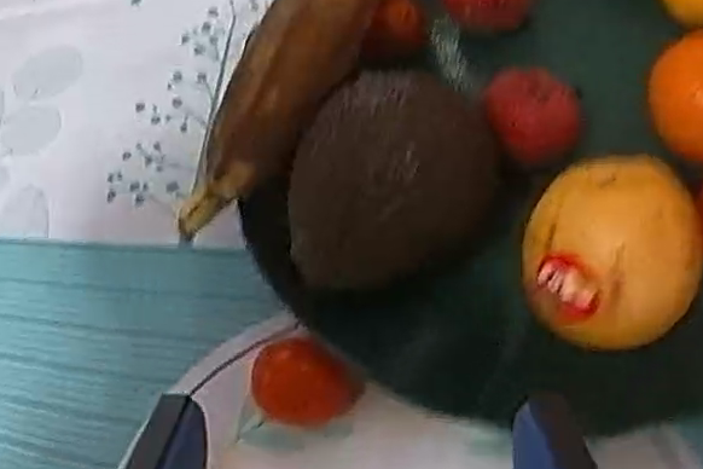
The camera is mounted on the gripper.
Question: Suppose a toss meant for the avocado hit the yellow stickered fruit near column 614, row 245 instead. Did it go wide to the right or left of the target, as seen by the camera?
Answer: right

Question: Reading the scene left to right like a line of text, which comes first, the avocado or the yellow stickered fruit near column 614, row 245?
Answer: the avocado

